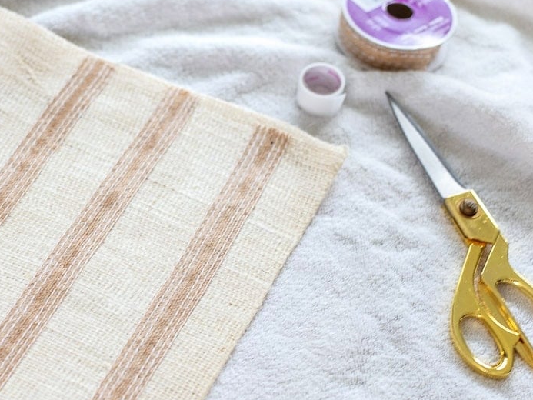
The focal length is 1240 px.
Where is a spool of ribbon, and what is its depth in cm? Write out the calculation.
Location: (395, 21)
Endpoints: (341, 12), (453, 31)
Apparent size = √((453 - 341)² + (31 - 12)²) = 114 px
Actual size ≈ 7.5 cm
Distance = focal length · actual size / apparent size = 1240 · 7.5 / 114 = 81.6 cm
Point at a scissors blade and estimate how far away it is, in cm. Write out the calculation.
Location: (425, 153)
Endpoints: (386, 91), (453, 195)
Apparent size = √((453 - 386)² + (195 - 91)²) = 124 px
Actual size ≈ 7.6 cm
Distance = focal length · actual size / apparent size = 1240 · 7.6 / 124 = 76.0 cm
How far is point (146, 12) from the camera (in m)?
0.838
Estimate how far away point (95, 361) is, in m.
0.679
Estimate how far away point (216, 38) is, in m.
0.825
